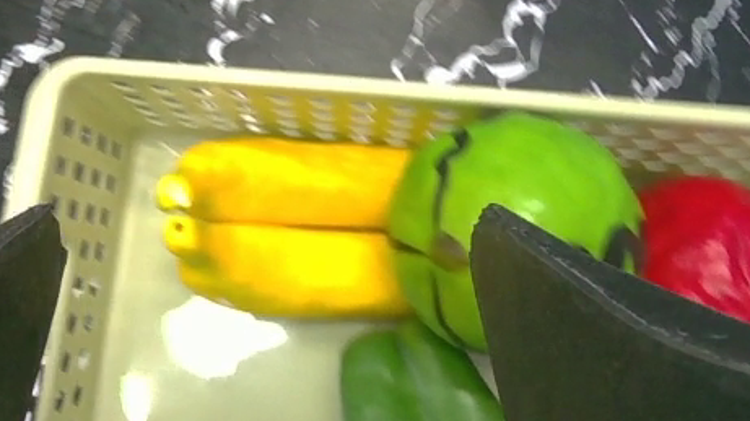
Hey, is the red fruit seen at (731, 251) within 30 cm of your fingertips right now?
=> Yes.
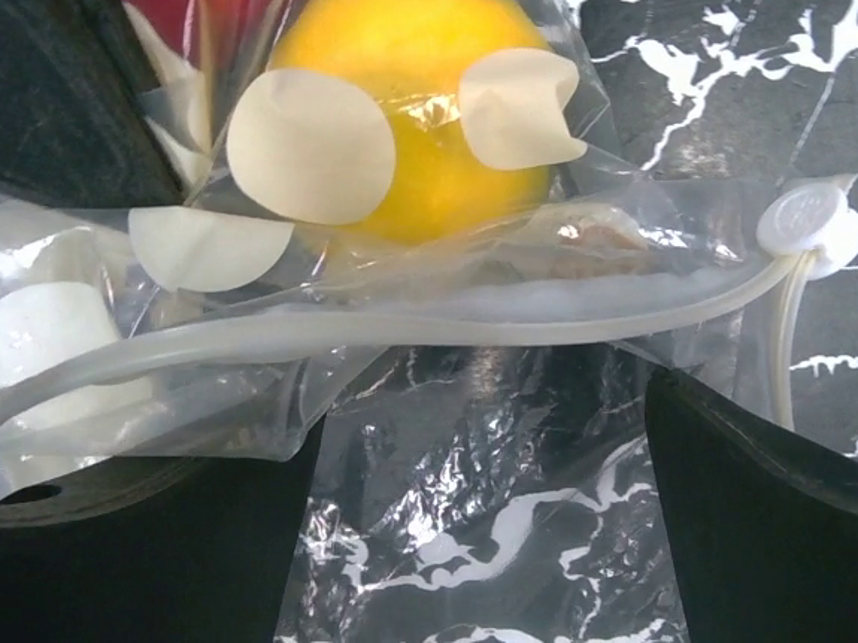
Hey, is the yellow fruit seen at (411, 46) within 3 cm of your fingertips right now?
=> No.
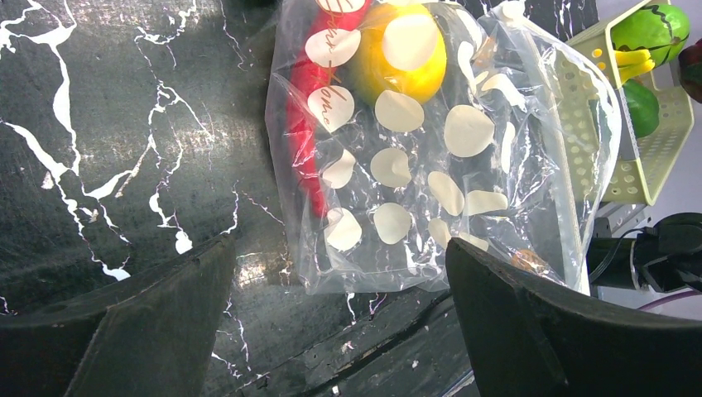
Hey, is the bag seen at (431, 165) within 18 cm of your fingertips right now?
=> Yes.
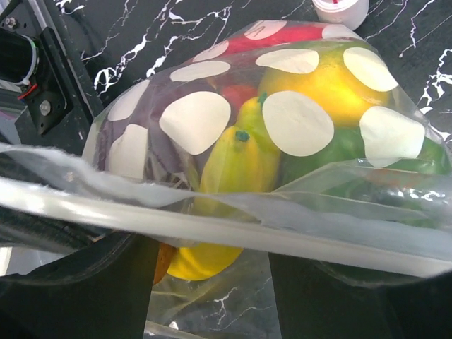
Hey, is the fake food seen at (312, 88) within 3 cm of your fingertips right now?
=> No.
